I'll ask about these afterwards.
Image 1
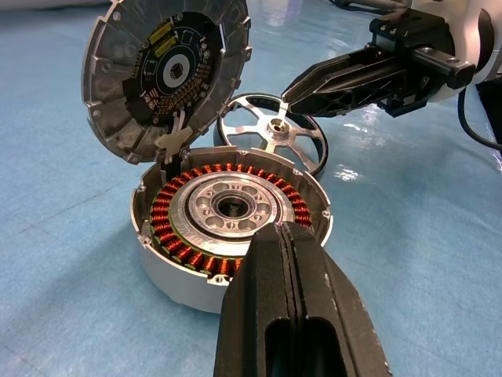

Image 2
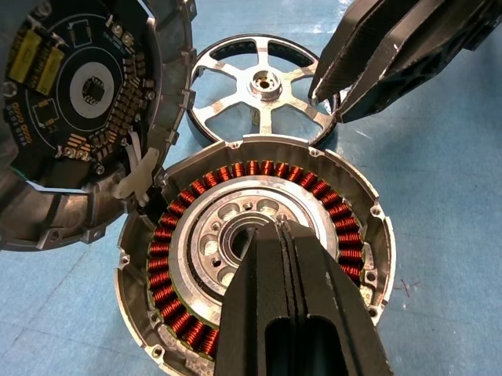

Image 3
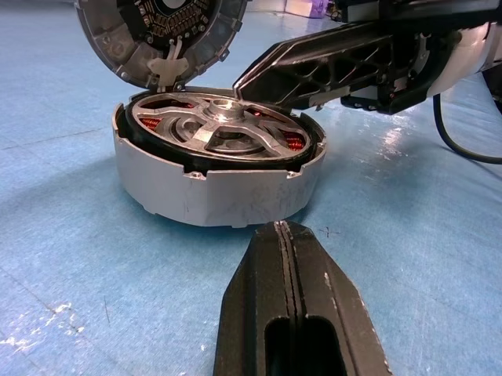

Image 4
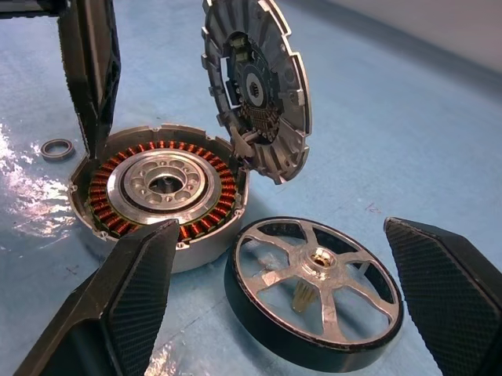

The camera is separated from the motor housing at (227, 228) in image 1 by 5.5 inches.
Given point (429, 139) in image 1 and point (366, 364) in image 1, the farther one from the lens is point (429, 139) in image 1.
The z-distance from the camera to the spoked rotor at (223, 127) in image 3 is 5.3 inches.
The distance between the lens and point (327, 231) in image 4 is 7.4 inches.
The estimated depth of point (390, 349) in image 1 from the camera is 5.4 inches.
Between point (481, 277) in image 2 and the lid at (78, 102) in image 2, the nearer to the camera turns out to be the lid at (78, 102) in image 2.
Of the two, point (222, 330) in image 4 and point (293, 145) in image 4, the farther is point (222, 330) in image 4.
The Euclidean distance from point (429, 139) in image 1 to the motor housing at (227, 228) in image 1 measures 10.3 inches.
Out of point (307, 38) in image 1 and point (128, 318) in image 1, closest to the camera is point (128, 318) in image 1.
